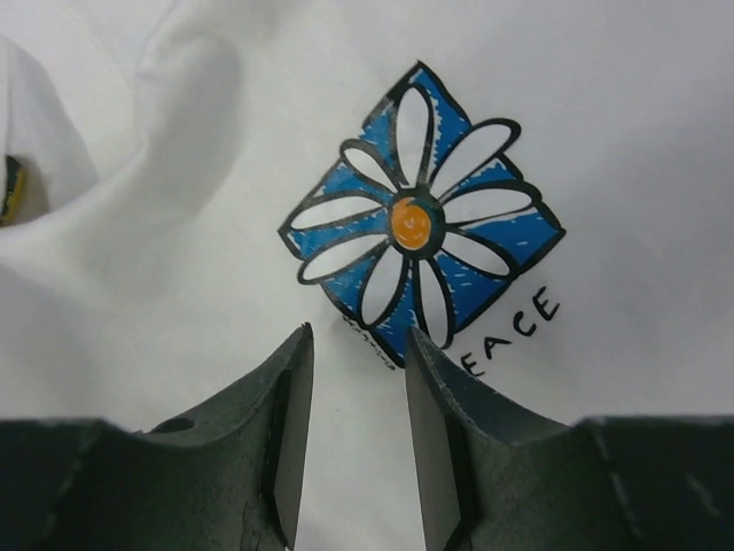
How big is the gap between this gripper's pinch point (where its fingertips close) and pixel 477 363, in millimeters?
41

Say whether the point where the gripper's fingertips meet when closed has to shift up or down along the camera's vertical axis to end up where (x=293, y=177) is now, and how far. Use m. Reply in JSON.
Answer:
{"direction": "up", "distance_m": 0.055}

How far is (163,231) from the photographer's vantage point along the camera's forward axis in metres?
0.175

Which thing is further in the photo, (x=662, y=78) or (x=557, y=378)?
(x=557, y=378)

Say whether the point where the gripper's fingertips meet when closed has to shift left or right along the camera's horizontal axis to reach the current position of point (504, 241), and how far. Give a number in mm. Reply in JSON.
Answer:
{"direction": "right", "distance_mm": 45}

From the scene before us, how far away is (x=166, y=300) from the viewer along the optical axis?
7.18 inches

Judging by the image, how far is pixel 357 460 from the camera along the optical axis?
0.173 metres

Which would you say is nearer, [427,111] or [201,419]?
[201,419]

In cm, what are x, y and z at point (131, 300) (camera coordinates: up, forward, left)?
(-1.0, 18.6, 9.7)

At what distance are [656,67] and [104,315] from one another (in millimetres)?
214

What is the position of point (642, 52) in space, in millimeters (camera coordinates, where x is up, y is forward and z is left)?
(60, 118, -74)

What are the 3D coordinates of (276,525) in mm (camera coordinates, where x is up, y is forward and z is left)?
(-46, 83, 16)

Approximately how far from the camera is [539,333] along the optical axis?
14.2 centimetres

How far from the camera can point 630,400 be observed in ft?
0.455

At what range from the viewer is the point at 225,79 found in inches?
6.06

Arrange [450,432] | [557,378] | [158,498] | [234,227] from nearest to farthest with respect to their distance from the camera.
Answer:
[158,498]
[450,432]
[557,378]
[234,227]

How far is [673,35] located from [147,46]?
15.8 cm

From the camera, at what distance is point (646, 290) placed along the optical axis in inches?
5.15

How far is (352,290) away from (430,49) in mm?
80

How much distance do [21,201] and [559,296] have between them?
21.9 cm

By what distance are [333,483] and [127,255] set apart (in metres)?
0.123

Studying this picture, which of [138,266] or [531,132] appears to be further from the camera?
[138,266]

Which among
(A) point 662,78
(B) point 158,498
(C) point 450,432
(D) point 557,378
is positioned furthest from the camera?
(D) point 557,378

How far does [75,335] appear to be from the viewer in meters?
0.195

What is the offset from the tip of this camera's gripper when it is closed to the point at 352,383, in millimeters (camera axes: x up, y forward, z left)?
(-19, 18, 3)

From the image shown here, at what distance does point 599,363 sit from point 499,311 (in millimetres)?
34

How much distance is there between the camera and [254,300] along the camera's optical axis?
0.561 feet
